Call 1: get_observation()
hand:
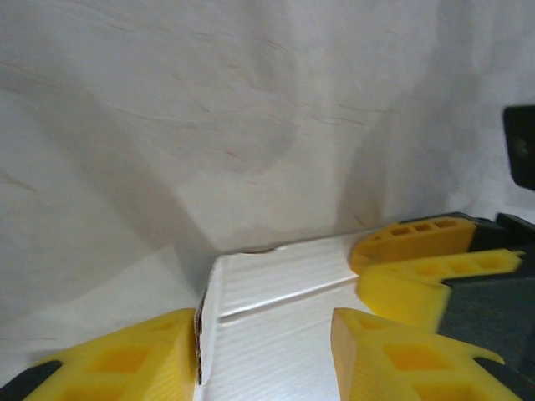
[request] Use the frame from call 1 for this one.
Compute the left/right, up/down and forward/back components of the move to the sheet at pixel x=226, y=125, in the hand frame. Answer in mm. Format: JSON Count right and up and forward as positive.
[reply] {"right_mm": -13, "up_mm": 46, "forward_mm": 45}
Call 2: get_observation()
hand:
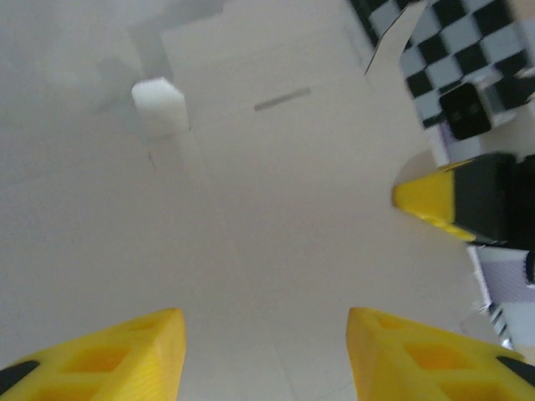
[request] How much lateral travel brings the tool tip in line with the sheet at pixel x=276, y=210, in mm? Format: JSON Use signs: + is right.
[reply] {"right_mm": 8}
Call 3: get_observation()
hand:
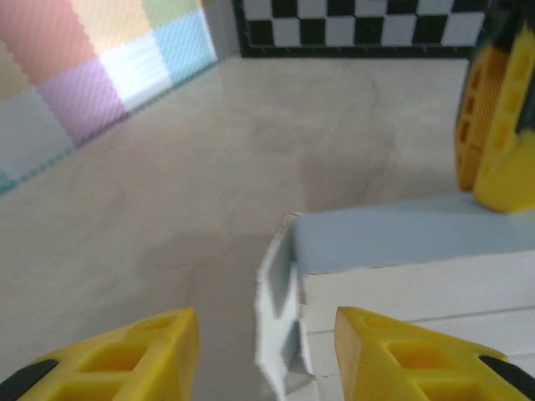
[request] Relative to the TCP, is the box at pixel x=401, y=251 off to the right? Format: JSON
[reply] {"value": true}
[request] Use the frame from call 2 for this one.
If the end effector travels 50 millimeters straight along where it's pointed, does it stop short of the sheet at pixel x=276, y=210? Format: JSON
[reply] {"value": true}
